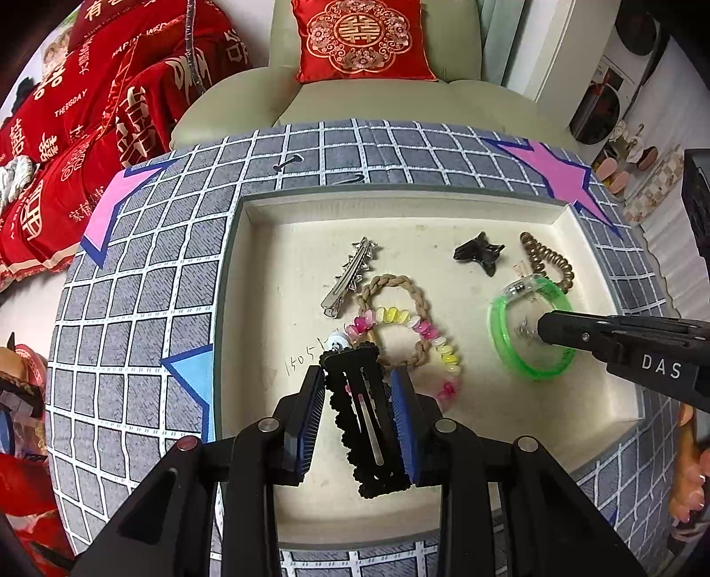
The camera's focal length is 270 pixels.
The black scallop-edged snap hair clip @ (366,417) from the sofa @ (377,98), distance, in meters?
Close to 0.652 meters.
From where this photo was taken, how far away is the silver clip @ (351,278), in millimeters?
That's 170 millimeters.
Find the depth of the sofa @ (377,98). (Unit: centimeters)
Its depth is about 50.0 centimeters.
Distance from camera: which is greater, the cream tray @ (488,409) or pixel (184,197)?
Pixel (184,197) is further away.
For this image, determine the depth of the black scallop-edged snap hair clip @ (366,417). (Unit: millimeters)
I'd say 112 millimeters.
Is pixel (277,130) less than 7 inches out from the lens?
no
